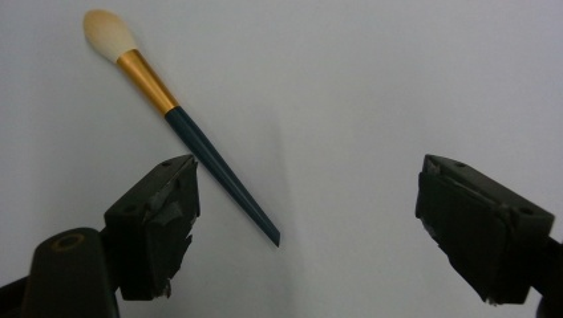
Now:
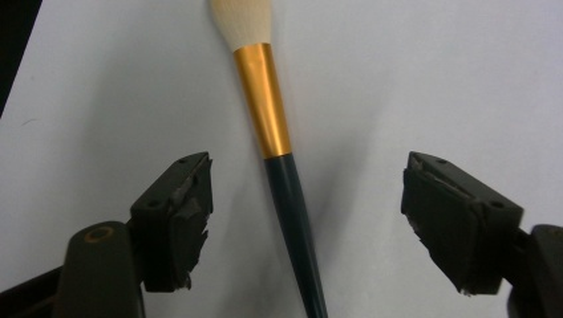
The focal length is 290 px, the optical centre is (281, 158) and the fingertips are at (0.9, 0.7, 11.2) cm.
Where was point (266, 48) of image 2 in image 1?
[136, 52]
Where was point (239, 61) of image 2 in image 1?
[122, 66]
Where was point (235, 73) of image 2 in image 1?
[125, 76]
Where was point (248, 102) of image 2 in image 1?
[139, 87]
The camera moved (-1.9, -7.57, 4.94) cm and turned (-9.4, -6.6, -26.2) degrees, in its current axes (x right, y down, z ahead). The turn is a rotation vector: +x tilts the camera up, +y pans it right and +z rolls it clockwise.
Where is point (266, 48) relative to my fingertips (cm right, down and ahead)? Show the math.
Same point in image 1: (136, 52)
Lens distortion: small
Corrected for the turn = (136, 52) rotated by (9.4, 6.6, 26.2) degrees = (238, -49)
Shift in y = -49 − 48 = -97 px
Pixels from centre = -49 − 158 = -207 px
Depth = (focal length × move down − pixels from centre × move ahead) ÷ shift = (290 × (-7.57) − (-207) × 4.94) ÷ (-97) = (-2195.3 − (-1022.58)) ÷ (-97) = -1172.72 ÷ (-97) = 12.1 cm
Right of the camera = (x − centre x) × depth ÷ focal length = (266 − 281) × 12.1 ÷ 290 = -0.6 cm
Down from the camera = (y − centre y) × depth ÷ focal length = (48 − 158) × 12.1 ÷ 290 = -4.6 cm
From the fingertips = (right, down, depth) − fingertips = (-0.6, -4.6, 12.1) − (0.9, 0.7, 11.2) = (-1.5, -5.3, 0.9) cm
Between the fingers? no
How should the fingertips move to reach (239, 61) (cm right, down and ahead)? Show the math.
Same point in image 1: (122, 66)
Lens distortion: small
Corrected for the turn = (122, 66) rotated by (9.4, 6.6, 26.2) degrees = (219, -40)
Shift in y = -40 − 61 = -101 px
Pixels from centre = -40 − 158 = -198 px
Depth = (focal length × move down − pixels from centre × move ahead) ÷ shift = (290 × (-7.57) − (-198) × 4.94) ÷ (-101) = (-2195.3 − (-978.12)) ÷ (-101) = -1217.18 ÷ (-101) = 12.1 cm
Right of the camera = (x − centre x) × depth ÷ focal length = (239 − 281) × 12.1 ÷ 290 = -1.8 cm
Down from the camera = (y − centre y) × depth ÷ focal length = (61 − 158) × 12.1 ÷ 290 = -4.0 cm
From the fingertips = (right, down, depth) − fingertips = (-1.8, -4.0, 12.1) − (0.9, 0.7, 11.2) = (-2.7, -4.7, 0.9) cm
Between the fingers? no
